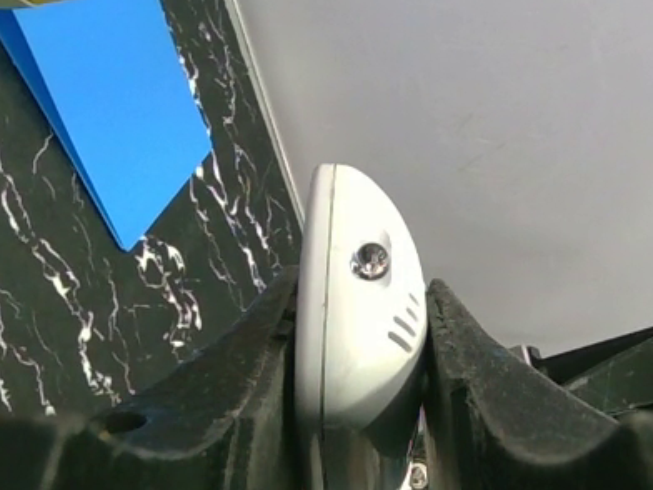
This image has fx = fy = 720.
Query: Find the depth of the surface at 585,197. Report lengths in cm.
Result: 75.1 cm
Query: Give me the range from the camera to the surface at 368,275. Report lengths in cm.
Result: 10.6 cm
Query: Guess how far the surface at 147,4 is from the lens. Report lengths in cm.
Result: 57.6 cm
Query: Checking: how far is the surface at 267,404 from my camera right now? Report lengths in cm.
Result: 8.5 cm
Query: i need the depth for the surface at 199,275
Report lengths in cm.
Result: 63.1 cm
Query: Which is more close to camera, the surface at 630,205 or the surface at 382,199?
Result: The surface at 382,199
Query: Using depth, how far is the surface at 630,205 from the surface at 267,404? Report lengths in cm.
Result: 73.2 cm
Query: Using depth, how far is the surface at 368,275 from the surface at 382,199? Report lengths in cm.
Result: 1.5 cm
